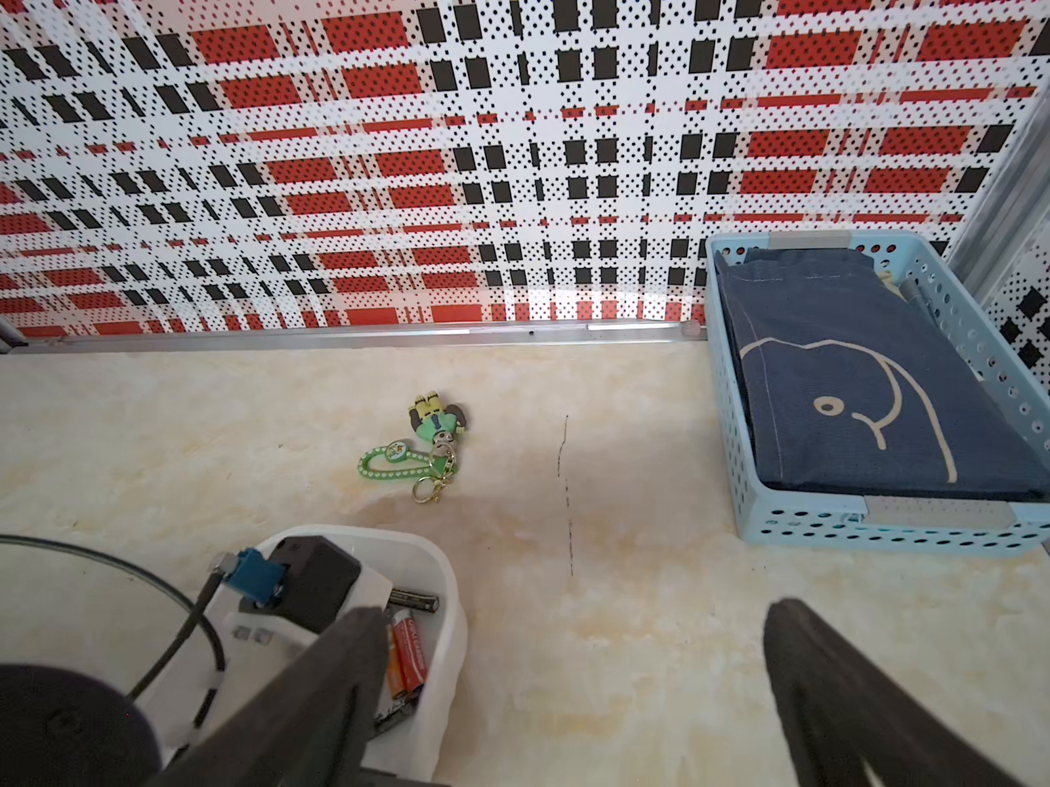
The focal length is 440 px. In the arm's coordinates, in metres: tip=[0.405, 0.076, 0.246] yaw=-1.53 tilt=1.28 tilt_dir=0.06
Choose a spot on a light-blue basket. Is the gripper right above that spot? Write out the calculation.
Light-blue basket: at (917, 524)
Where the gripper would land: below the picture
Offset right in the picture: about 0.198 m
Offset up in the picture: about 0.108 m
Picture right, in the arm's axes = (cos(yaw), sin(yaw)) = (cos(-1.53), sin(-1.53)) = (0.041, -0.999)
Picture up, in the arm's axes = (-sin(yaw), cos(yaw)) = (0.999, 0.041)
Move = offset right * picture right + offset up * picture up = 0.198 * (0.041, -0.999) + 0.108 * (0.999, 0.041) = (0.116, -0.193) m
New position = tip + move = (0.405, 0.076) + (0.116, -0.193) = (0.521, -0.117) m
Distance to move = sqrt(0.116^2 + (-0.193)^2) = 0.225 m
Lined up (within 0.02 m)? 0.225 >= 0.02, so no
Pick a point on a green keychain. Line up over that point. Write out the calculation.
Green keychain: at (426, 443)
Where the gripper would land: below the picture
Offset right in the picture: about -0.158 m
Offset up in the picture: about 0.242 m
Picture right, in the arm's axes = (cos(yaw), sin(yaw)) = (cos(-1.53), sin(-1.53)) = (0.041, -0.999)
Picture up, in the arm's axes = (-sin(yaw), cos(yaw)) = (0.999, 0.041)
Move = offset right * picture right + offset up * picture up = -0.158 * (0.041, -0.999) + 0.242 * (0.999, 0.041) = (0.235, 0.168) m
New position = tip + move = (0.405, 0.076) + (0.235, 0.168) = (0.640, 0.244) m
Distance to move = sqrt(0.235^2 + 0.168^2) = 0.289 m
Lined up before the move (within 0.02 m)? 0.289 >= 0.02, so no
